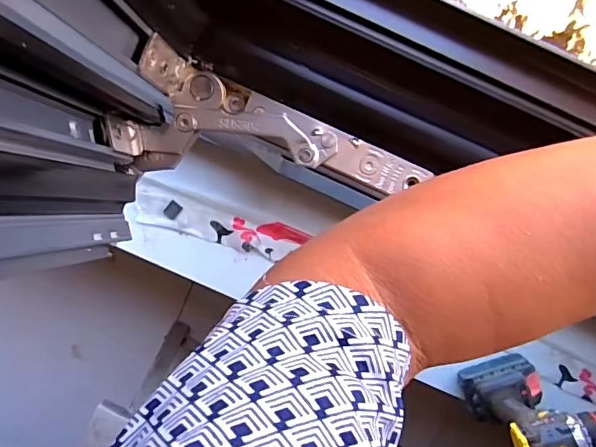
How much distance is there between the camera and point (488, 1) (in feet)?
4.256

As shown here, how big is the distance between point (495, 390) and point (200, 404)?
2.188 ft

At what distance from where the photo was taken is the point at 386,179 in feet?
0.898

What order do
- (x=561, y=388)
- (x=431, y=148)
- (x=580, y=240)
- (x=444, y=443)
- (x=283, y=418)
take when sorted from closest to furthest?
(x=283, y=418) < (x=580, y=240) < (x=431, y=148) < (x=561, y=388) < (x=444, y=443)

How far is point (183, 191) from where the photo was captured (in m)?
0.816

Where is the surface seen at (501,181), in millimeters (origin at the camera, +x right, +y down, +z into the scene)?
(86, -17, 205)

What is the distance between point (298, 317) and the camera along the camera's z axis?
183 mm

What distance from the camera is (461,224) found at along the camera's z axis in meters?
0.195

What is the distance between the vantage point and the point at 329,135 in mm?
273

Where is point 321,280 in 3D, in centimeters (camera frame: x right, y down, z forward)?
(1.0, 2.3, 19.6)

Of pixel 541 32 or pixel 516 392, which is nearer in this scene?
pixel 516 392

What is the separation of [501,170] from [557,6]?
133.4 centimetres

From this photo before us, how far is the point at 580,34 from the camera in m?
1.295

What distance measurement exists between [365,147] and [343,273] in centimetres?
10.0

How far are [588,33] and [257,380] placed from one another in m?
1.469

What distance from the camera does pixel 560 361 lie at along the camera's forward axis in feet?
2.569

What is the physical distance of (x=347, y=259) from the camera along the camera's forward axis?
20.1 cm

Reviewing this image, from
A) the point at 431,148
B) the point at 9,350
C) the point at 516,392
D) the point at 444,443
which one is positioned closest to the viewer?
the point at 431,148

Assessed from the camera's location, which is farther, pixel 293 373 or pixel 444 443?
pixel 444 443

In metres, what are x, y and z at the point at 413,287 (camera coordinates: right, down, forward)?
(0.046, 0.026, 0.193)

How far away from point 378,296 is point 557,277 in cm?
7.1

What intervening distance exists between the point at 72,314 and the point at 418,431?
158.1 cm

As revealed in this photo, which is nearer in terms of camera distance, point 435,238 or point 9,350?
point 435,238
